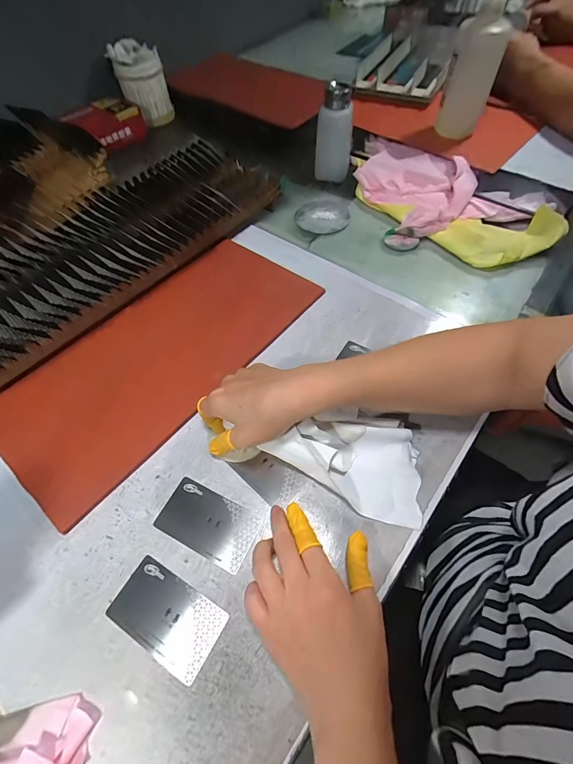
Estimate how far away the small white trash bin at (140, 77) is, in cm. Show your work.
Endpoints: (124, 37), (163, 126)
Real size ≈ 20.0 cm
Size in the image = √((163 − 124)² + (126 − 37)²) = 97 px
Focal length ≈ 350 px
Distance = focal length × real size / size in the image = 350 × 20.0 / 97 = 72.2 cm
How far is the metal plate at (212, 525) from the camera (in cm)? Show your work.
Endpoints: (169, 498), (252, 548)
Real size ≈ 8.7 cm
Size in the image = √((252 − 169)² + (548 − 498)²) = 97 px
Distance = focal length × real size / size in the image = 350 × 8.7 / 97 = 31.4 cm
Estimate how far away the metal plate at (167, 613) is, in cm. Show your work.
Endpoints: (121, 588), (210, 653)
Real size ≈ 8.8 cm
Size in the image = √((210 − 121)² + (653 − 588)²) = 110 px
Distance = focal length × real size / size in the image = 350 × 8.8 / 110 = 28.0 cm
